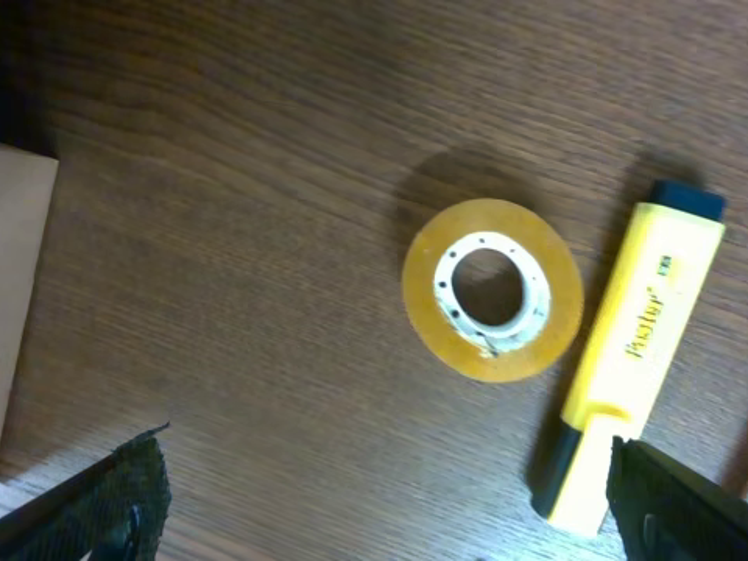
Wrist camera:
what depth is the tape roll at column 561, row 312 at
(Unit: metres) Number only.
0.155
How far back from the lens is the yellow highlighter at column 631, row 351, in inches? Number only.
6.3
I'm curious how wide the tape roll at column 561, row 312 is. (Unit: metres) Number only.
0.059
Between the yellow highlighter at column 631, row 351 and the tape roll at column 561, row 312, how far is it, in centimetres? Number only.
2.7
